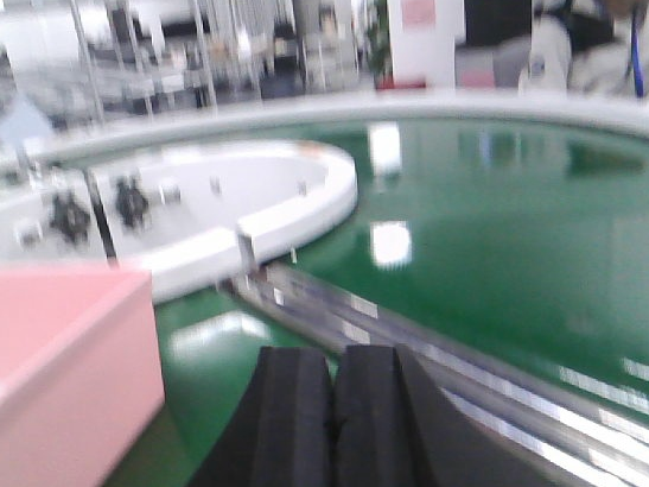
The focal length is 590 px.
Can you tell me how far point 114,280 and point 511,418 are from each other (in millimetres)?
291

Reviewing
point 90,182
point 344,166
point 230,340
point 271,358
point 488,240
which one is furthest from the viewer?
point 90,182

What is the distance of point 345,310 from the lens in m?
0.552

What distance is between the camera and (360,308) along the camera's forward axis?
55.3cm

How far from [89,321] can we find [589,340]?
35.5 centimetres

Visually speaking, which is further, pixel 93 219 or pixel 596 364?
pixel 93 219

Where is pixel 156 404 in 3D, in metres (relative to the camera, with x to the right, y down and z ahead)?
(-0.122, 0.117, 0.434)

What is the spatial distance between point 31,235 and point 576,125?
1007mm

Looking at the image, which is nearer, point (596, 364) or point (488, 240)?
point (596, 364)

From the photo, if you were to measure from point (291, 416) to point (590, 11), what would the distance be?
1.912 m

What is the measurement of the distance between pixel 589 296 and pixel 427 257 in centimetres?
17.6

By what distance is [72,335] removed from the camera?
1.129 ft

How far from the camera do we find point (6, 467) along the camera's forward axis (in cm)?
29.7

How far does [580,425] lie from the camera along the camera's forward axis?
14.60 inches

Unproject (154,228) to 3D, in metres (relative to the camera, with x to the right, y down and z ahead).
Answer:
(-0.327, -0.029, 1.138)

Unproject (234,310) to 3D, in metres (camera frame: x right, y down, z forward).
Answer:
(-0.088, 0.066, 0.579)

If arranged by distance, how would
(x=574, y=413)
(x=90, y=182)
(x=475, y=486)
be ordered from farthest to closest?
(x=90, y=182), (x=574, y=413), (x=475, y=486)

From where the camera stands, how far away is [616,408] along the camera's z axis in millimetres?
379

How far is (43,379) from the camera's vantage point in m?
0.319

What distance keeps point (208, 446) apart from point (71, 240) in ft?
2.482

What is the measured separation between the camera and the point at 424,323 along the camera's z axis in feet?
1.675

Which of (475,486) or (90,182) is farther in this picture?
(90,182)

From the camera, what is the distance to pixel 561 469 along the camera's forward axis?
0.345m
